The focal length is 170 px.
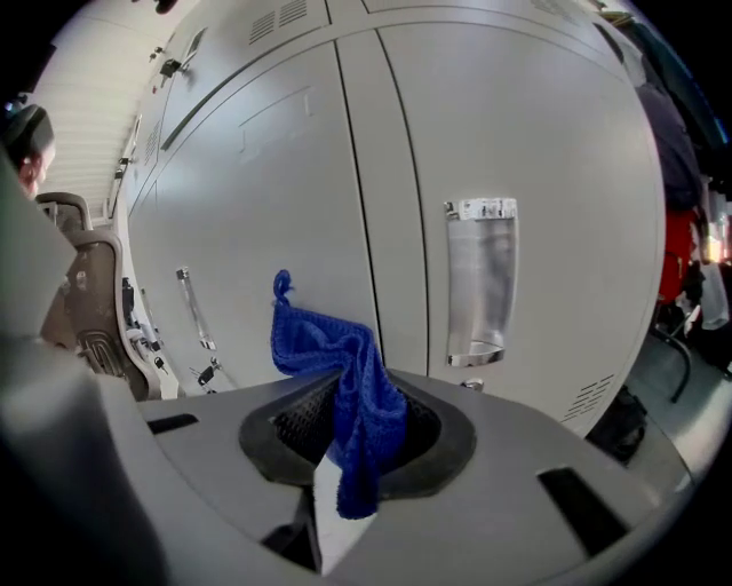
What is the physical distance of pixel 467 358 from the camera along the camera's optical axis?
10.4 cm

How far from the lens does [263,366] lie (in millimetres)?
153

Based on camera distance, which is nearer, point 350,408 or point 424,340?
point 350,408

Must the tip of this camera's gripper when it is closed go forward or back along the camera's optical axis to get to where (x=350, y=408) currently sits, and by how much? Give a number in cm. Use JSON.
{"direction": "back", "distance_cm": 2.2}

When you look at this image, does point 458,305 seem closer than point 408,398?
No

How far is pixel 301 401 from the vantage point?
6.7cm

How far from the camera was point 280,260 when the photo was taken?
0.11 m

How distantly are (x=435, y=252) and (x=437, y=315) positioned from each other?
3.8 centimetres

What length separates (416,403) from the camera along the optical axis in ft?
0.22

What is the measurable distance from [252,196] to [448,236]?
134mm

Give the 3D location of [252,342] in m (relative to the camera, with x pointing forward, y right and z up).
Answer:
(0.146, -0.109, -0.051)

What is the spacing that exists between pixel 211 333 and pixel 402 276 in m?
0.22

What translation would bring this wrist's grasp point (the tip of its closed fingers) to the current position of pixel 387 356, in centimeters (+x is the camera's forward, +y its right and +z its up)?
(0.9, 2.2, 0.7)

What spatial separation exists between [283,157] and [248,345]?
16.5 centimetres

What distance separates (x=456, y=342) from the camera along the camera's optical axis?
0.335 ft

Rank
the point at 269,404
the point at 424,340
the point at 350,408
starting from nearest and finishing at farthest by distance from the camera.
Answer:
the point at 269,404
the point at 350,408
the point at 424,340

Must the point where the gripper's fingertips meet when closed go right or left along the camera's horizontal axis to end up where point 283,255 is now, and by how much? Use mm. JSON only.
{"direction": "left", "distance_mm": 49}

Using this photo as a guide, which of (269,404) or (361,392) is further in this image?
(361,392)

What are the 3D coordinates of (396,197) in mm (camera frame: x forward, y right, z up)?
(86, 17, 50)

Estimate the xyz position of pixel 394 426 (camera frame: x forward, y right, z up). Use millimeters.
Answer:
(71, 14, -67)

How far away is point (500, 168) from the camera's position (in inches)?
2.68

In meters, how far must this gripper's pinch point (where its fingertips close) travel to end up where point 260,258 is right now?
0.10

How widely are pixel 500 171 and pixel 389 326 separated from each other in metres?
0.11

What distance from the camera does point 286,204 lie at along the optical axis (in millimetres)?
99

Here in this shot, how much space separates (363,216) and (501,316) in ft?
0.34

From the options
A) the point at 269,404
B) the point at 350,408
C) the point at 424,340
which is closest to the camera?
the point at 269,404

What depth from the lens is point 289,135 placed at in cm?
8.5
